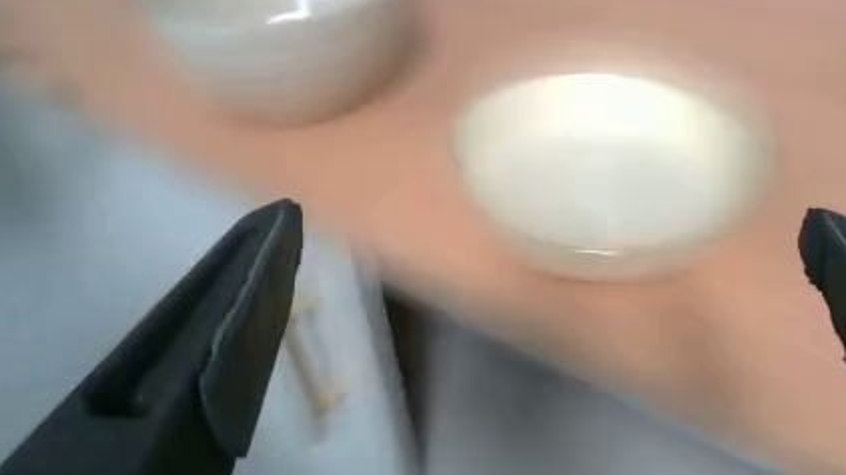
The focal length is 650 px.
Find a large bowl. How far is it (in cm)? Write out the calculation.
Position in the image: (616, 163)
Edge pixels: (462, 177), (764, 177)
Size in pixels = 764 - 462 = 302 px
True size ≈ 12.6 cm
Depth = focal length × true size / size in pixels = 650 × 12.6 / 302 = 27.1 cm
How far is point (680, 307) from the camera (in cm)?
22.1
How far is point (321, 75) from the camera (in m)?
0.31
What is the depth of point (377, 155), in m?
0.29
